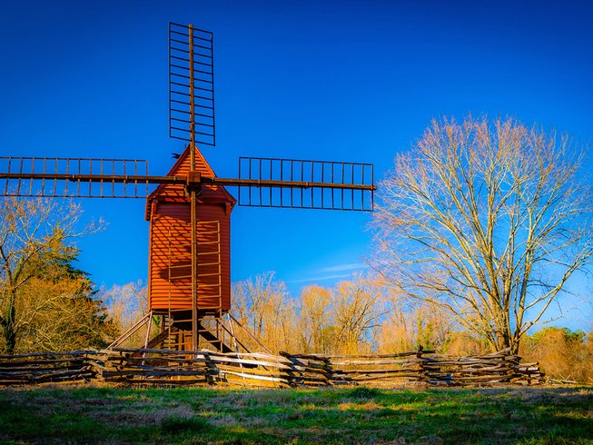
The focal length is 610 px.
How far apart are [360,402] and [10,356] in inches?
472

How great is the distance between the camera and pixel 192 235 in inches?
855

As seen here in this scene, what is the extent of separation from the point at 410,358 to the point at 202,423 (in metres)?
11.3

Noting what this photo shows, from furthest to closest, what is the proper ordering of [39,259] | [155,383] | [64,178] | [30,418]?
[39,259]
[64,178]
[155,383]
[30,418]

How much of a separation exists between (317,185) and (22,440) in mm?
17051

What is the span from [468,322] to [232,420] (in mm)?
15056

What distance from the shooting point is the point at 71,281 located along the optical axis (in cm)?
2933

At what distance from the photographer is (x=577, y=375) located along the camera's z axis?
97.5ft

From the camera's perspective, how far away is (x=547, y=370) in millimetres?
31517

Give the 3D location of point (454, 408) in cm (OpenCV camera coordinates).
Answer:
(290, 341, 1109)

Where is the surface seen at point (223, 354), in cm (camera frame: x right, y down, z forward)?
(-241, 439, 2011)

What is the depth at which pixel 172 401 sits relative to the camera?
41.7 feet

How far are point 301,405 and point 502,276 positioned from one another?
13034 mm

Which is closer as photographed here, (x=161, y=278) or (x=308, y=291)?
(x=161, y=278)

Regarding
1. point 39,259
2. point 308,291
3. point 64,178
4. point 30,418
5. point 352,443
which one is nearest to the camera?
point 352,443

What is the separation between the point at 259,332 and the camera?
45.3m

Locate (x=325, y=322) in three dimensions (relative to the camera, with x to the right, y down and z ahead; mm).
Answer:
(2152, 7427, 44764)

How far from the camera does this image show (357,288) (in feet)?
141

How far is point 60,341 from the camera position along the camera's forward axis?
27.1m

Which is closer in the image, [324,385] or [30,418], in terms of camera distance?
[30,418]

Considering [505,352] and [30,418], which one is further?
[505,352]

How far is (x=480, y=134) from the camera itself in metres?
22.9

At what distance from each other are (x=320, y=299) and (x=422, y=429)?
119 ft
